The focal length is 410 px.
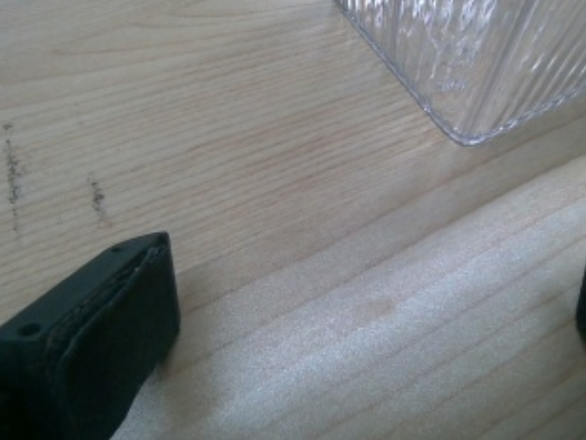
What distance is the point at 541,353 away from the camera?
0.311 feet

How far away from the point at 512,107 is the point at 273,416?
0.105 meters

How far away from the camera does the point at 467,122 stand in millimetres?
115

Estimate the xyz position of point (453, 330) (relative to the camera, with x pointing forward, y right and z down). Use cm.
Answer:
(9.9, 4.0, 2.8)

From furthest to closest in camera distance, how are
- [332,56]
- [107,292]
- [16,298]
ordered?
[332,56]
[16,298]
[107,292]

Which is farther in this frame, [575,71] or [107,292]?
[575,71]

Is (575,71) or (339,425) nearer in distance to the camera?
(339,425)

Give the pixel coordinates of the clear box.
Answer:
(518,52)

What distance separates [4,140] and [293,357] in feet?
0.361

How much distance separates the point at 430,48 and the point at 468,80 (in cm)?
1.6

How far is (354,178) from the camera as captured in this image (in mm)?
121

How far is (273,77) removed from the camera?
0.462ft

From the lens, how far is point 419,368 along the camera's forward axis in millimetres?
96

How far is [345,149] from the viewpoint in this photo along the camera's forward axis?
0.412 ft

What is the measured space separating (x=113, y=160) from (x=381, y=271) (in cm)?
8.5

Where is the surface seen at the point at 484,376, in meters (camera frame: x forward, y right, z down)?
(0.094, 0.046, 0.037)

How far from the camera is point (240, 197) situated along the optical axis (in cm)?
12.1

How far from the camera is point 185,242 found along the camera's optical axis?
0.116 metres
